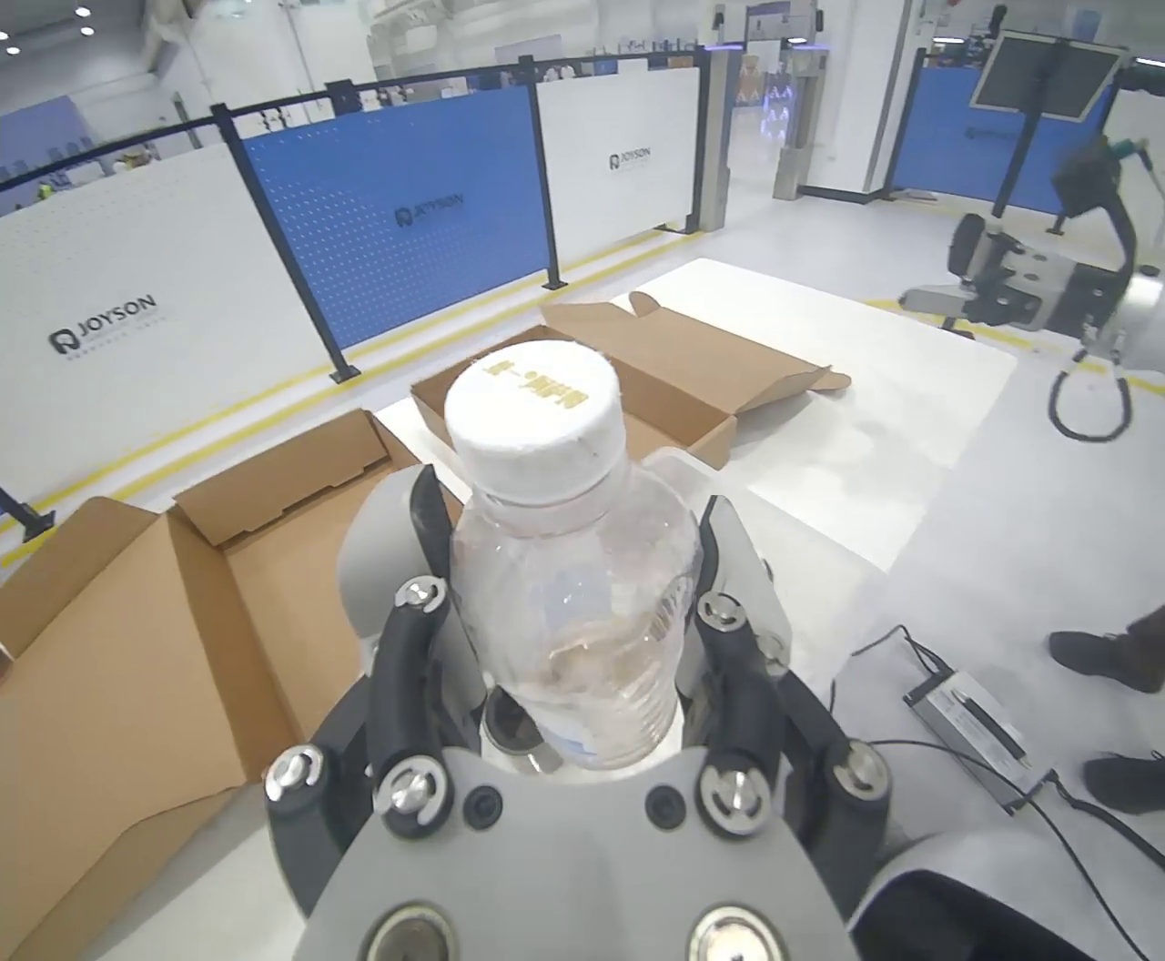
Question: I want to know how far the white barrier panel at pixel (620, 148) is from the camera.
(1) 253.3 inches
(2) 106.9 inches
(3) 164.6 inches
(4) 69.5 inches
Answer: (2) 106.9 inches

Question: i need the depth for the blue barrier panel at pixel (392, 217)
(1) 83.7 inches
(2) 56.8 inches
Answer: (1) 83.7 inches

